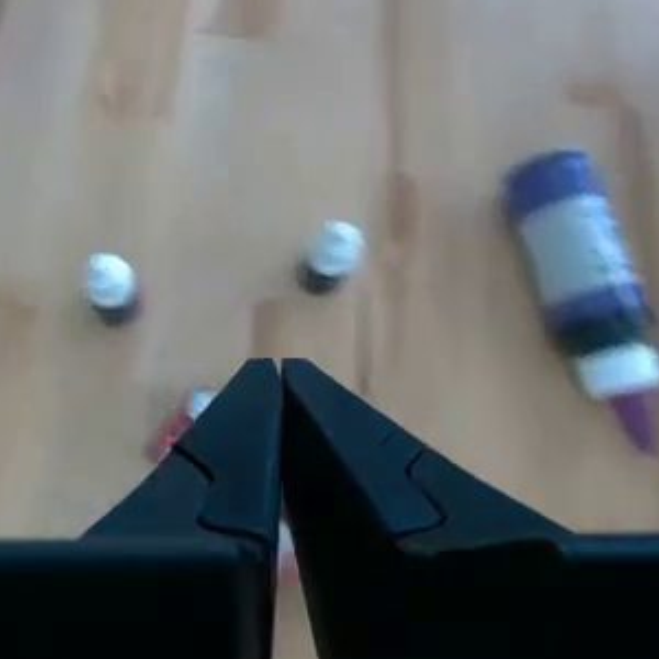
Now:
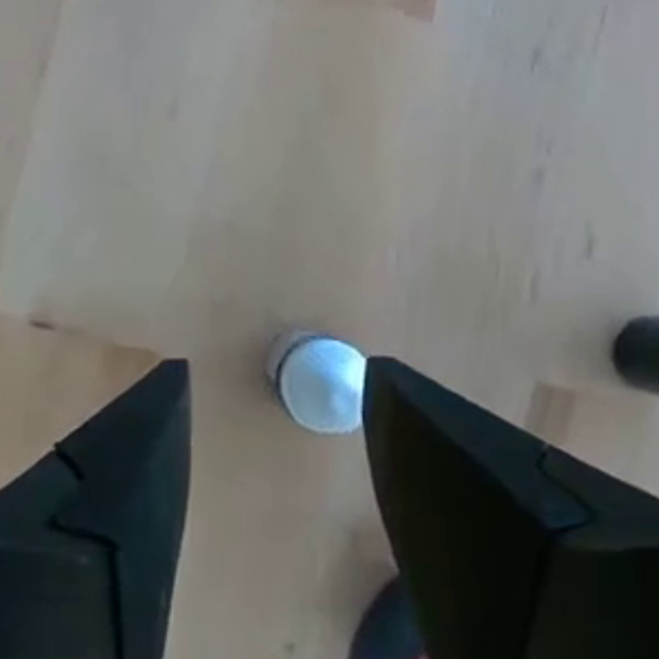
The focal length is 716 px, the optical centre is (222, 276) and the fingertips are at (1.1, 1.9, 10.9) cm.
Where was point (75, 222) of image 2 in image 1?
out of view
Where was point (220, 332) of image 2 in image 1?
[68, 288]
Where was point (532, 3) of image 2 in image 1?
[226, 109]
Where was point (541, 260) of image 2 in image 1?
[247, 233]
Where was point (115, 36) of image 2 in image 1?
[1, 147]
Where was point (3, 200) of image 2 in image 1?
out of view
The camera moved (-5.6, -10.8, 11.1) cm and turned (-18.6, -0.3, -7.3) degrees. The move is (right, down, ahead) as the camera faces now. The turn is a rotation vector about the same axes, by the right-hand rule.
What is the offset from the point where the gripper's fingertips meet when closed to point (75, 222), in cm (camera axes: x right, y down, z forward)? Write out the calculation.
Same point in image 1: out of view, so can't triangulate
Depth: about 16.5 cm
Right of the camera = (x - centre x) * depth / focal length = (75 - 222) * 16.5 / 716 = -3.4 cm
Down from the camera = (y - centre y) * depth / focal length = (222 - 276) * 16.5 / 716 = -1.2 cm
From the fingertips = (right, down, depth) - fingertips = (-3.4, -1.2, 16.5) - (1.1, 1.9, 10.9) = (-4.5, -3.1, 5.6) cm
Between the fingers? no
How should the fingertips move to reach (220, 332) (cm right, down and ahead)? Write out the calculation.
Same point in image 1: (68, 288)
Lens distortion: small
Corrected for the turn = (68, 288) rotated by (18.6, 0.3, 7.3) degrees = (79, 28)
Disparity in y = 28 - 332 = -304 px
Pixels from centre = 28 - 276 = -248 px
Depth = (focal length * move down - pixels from centre * move ahead) / disparity = (716 * (-10.8) - (-248) * 11.1) / (-304) = (-7732.8 - (-2752.8)) / (-304) = -4980 / (-304) = 16.4 cm
Right of the camera = (x - centre x) * depth / focal length = (220 - 222) * 16.4 / 716 = 0.0 cm
Down from the camera = (y - centre y) * depth / focal length = (332 - 276) * 16.4 / 716 = 1.3 cm
From the fingertips = (right, down, depth) - fingertips = (0.0, 1.3, 16.4) - (1.1, 1.9, 10.9) = (-1.1, -0.6, 5.5) cm
Between the fingers? no
